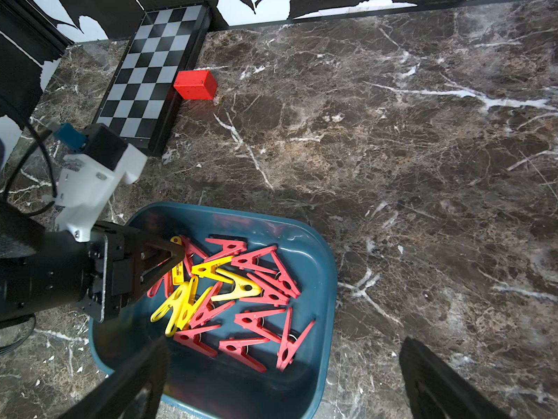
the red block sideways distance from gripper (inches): left 5.4
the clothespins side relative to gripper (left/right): left
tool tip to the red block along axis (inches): 13.6
